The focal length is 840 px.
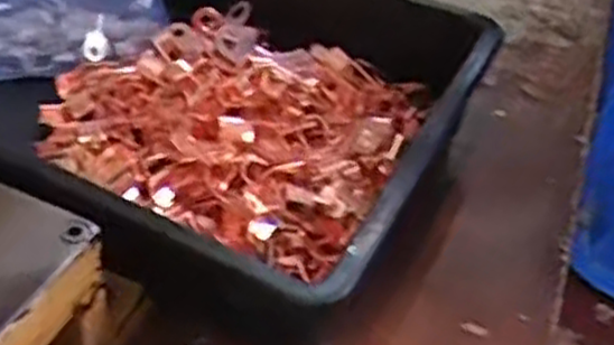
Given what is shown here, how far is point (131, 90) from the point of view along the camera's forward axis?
480 mm

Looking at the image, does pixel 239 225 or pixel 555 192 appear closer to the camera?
pixel 239 225

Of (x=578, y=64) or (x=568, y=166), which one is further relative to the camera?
(x=578, y=64)

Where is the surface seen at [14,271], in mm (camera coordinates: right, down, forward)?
(-102, 35, 287)

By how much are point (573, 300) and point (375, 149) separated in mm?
150

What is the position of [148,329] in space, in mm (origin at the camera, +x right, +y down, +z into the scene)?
(-72, 71, 380)

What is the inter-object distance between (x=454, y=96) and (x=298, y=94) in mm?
83

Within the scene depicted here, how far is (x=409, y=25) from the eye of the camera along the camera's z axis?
0.488 meters

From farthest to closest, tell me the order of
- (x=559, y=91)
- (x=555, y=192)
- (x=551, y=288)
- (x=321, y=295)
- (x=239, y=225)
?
(x=559, y=91)
(x=555, y=192)
(x=551, y=288)
(x=239, y=225)
(x=321, y=295)

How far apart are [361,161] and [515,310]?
10.2 centimetres

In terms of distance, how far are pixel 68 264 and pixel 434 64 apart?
0.275m

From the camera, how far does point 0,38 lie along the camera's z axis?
1.672 feet

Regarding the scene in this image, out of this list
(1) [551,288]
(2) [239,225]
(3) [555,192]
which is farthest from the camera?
(3) [555,192]

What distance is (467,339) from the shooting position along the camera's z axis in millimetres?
391

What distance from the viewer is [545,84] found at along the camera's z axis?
56.1 cm

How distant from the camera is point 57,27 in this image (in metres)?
0.518

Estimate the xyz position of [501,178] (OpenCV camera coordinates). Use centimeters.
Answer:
(11.0, 0.3, 49.2)

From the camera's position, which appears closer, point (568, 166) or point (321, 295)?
point (321, 295)

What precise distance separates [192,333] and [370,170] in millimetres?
121

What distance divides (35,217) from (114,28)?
24.1 cm

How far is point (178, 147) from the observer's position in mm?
417

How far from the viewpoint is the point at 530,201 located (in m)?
0.479

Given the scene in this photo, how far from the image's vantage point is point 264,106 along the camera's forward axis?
44.7 cm
